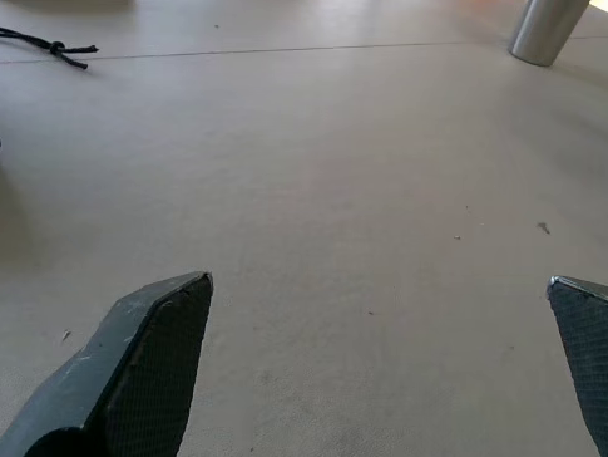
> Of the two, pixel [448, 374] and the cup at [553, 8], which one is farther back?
The cup at [553, 8] lies farther out.
